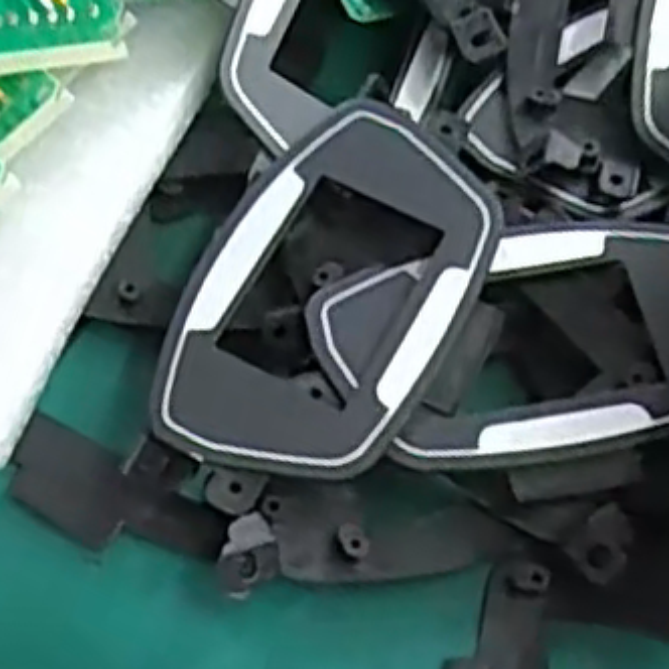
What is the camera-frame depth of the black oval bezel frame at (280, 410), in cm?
30.7
